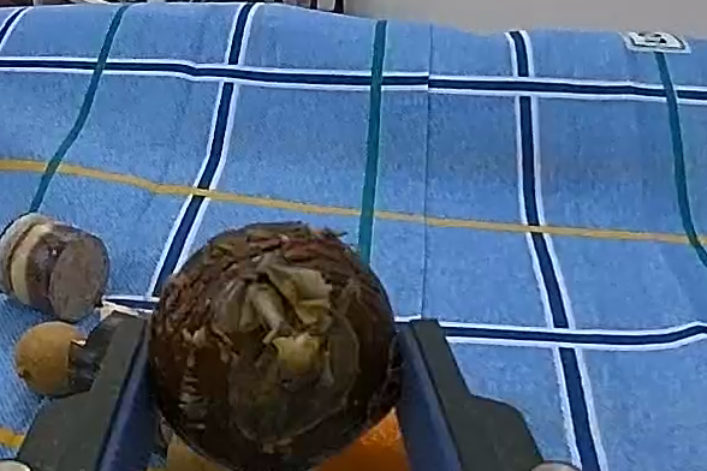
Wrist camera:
**To get to the brown scaly ball-shaped fruit at (274, 338) in this view, which way must the cloth at (528, 185) slide, left or right?**
left

**In this gripper camera view, is the brown scaly ball-shaped fruit at (274, 338) too wide to fit between fingers that open to 3 inches? (yes/no)**
No.

**would the cloth at (528, 185) travel farther from the camera or closer to it on its way to the brown scaly ball-shaped fruit at (274, 338)?**
closer

